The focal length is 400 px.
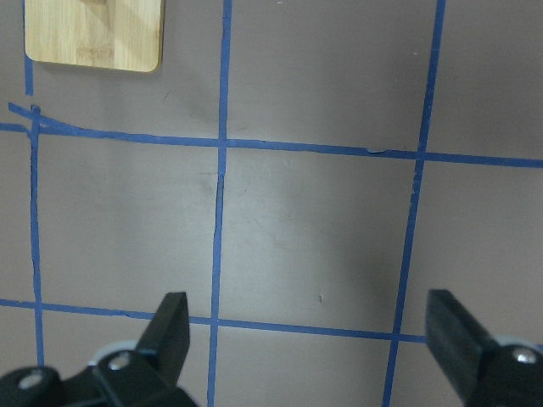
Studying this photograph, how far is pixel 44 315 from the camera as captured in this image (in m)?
0.531

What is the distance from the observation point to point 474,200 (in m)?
0.480

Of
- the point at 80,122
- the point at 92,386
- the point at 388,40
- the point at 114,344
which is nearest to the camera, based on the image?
the point at 92,386

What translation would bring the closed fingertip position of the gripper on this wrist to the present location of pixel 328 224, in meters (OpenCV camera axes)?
(0.051, -0.011, 0.333)

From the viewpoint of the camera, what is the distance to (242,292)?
514 mm

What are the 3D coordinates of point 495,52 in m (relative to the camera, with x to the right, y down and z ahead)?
(0.245, -0.170, 0.447)

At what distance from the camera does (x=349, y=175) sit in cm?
48.0

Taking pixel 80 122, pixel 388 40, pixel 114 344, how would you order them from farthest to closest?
pixel 114 344 > pixel 80 122 > pixel 388 40

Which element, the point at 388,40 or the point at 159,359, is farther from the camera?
the point at 388,40

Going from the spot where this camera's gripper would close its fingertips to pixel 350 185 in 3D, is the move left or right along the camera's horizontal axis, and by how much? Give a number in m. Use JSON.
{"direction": "right", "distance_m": 0.077}

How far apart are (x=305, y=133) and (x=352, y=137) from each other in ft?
0.182

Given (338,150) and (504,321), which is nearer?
(338,150)

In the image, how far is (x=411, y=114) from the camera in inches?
18.25

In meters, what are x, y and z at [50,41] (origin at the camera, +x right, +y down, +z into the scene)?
(-0.263, -0.186, 0.457)

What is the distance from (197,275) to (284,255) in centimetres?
11.6

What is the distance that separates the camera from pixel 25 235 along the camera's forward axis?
20.09 inches

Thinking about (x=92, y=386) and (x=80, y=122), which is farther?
(x=80, y=122)

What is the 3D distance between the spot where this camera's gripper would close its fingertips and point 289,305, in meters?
0.368

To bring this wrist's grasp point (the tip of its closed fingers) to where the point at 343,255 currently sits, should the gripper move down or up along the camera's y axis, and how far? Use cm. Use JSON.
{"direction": "down", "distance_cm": 2.9}

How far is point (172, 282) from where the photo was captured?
515 mm

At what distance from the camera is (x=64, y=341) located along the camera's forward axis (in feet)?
1.762

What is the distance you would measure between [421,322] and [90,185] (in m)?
0.455

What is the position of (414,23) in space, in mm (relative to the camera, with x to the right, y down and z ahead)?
(153, -201, 445)

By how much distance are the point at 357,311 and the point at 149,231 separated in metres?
0.285

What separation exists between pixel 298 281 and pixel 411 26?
330 millimetres

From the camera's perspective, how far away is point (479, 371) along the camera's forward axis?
0.106 metres

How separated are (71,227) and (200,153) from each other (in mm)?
194
